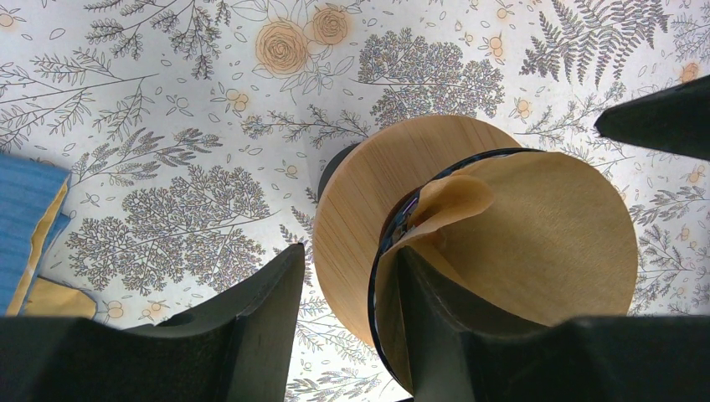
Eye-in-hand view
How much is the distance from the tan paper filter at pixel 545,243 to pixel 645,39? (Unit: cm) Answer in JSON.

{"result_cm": 32.1}

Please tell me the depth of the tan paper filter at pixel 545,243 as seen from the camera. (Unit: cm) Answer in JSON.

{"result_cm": 13.9}

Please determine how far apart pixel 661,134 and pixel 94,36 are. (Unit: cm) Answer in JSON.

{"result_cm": 32.8}

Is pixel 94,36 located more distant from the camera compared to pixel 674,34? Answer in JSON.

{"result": false}

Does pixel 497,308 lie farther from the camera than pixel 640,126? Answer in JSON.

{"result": false}

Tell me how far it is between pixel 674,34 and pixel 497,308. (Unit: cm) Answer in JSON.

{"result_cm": 41.2}

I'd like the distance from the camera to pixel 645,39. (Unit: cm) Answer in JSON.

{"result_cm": 33.2}

